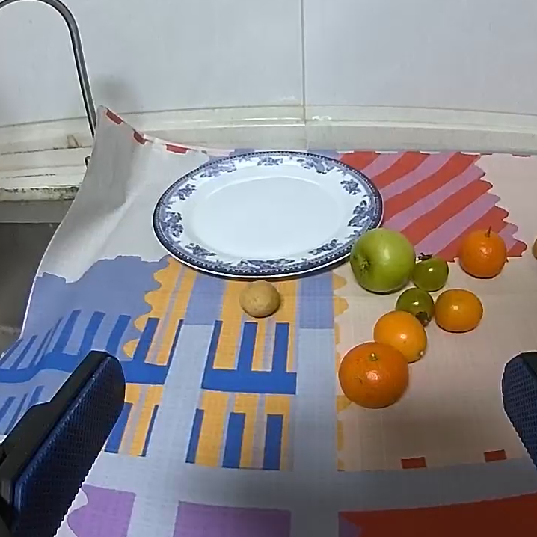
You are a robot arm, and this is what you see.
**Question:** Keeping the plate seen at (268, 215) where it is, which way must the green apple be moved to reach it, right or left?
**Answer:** left

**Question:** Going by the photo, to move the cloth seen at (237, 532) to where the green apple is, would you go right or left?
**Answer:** right

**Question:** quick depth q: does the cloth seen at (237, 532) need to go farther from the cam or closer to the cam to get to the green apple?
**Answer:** farther

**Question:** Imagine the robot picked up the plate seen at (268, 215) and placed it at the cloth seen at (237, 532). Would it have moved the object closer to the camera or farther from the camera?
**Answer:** closer

